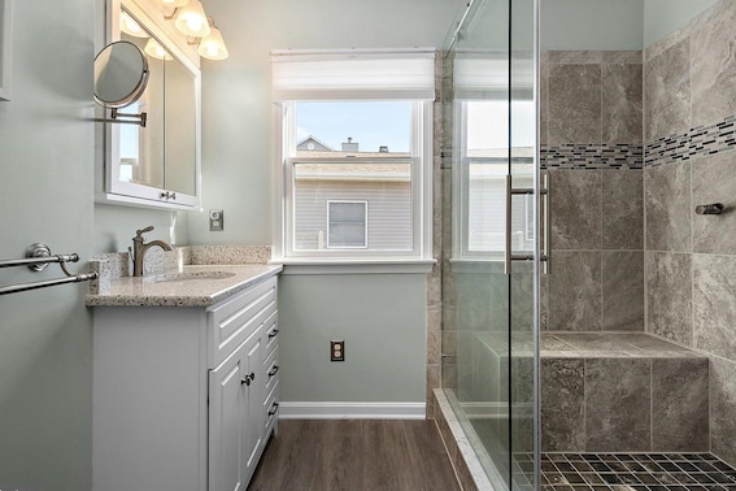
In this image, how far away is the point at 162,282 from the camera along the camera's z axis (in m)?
1.80

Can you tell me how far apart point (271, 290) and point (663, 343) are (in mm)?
2042

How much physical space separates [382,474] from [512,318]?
41.1 inches

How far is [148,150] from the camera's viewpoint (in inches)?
77.7

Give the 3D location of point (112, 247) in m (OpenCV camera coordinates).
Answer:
(-1.05, 0.01, 1.86)

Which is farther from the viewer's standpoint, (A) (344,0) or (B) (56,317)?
(A) (344,0)

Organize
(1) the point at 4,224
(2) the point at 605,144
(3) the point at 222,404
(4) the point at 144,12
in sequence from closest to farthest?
1. (1) the point at 4,224
2. (3) the point at 222,404
3. (4) the point at 144,12
4. (2) the point at 605,144

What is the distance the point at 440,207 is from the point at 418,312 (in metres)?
0.63

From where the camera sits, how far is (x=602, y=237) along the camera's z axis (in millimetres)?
2601

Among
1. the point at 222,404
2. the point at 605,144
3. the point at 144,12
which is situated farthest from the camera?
the point at 605,144

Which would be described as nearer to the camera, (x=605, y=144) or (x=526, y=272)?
(x=526, y=272)

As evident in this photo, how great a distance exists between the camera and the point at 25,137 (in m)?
1.21

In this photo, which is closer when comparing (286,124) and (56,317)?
(56,317)

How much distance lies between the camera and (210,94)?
2633mm

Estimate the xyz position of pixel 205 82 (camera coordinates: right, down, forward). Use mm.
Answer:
(-948, -953, 2630)

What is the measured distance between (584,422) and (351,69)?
7.19 feet

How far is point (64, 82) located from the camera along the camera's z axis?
138 centimetres

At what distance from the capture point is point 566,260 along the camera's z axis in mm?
2619

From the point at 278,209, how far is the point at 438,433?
153 centimetres

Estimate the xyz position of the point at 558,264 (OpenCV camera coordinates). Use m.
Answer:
(1.11, 0.11, 2.63)

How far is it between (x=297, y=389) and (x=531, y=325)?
1693 mm

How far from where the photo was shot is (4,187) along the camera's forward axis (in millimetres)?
1144

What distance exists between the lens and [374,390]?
2.65 meters
